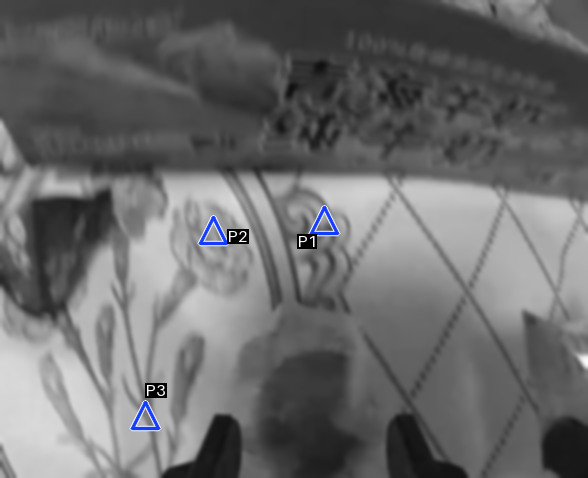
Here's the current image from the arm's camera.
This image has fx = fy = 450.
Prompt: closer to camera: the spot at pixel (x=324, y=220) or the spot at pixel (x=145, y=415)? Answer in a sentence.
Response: Out of the spot at pixel (x=324, y=220) and the spot at pixel (x=145, y=415), closest to the camera is the spot at pixel (x=145, y=415).

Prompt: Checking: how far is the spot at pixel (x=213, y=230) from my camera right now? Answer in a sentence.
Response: From the viewpoint of this photo, the spot at pixel (x=213, y=230) is 9.1 inches away.

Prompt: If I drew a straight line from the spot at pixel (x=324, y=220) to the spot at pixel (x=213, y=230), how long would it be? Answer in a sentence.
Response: The Euclidean distance from the spot at pixel (x=324, y=220) to the spot at pixel (x=213, y=230) measures 2.3 inches.

